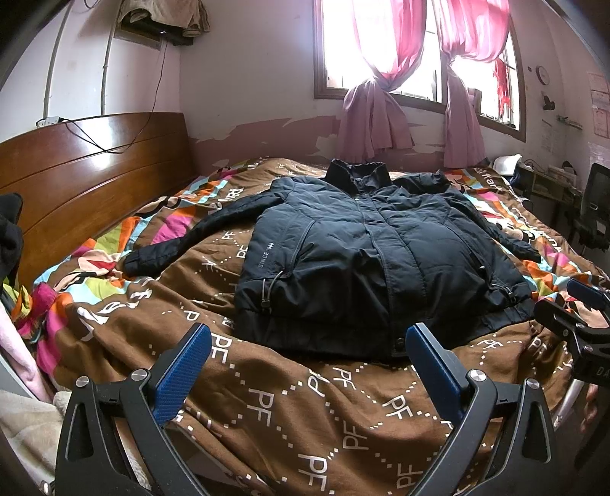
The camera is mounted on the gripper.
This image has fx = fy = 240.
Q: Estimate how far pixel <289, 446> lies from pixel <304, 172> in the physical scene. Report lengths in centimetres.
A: Just about 106.4 cm.
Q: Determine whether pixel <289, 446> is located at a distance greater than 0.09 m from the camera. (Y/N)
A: Y
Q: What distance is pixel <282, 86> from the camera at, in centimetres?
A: 115.6 cm.
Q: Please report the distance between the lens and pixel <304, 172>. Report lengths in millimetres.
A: About 1055 mm from the camera.
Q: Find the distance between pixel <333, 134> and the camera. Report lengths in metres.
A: Somewhere near 1.306 m.
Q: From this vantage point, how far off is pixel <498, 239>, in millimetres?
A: That's 513 mm.
